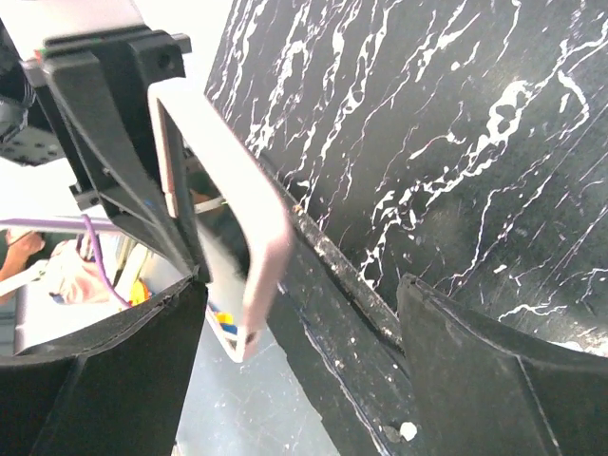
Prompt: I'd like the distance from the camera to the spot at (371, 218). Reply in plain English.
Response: Depth: 0.352 m.

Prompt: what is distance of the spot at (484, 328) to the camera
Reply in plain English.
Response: Somewhere near 0.090 m.

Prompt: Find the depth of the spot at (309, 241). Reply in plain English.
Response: It's roughly 0.424 m from the lens.

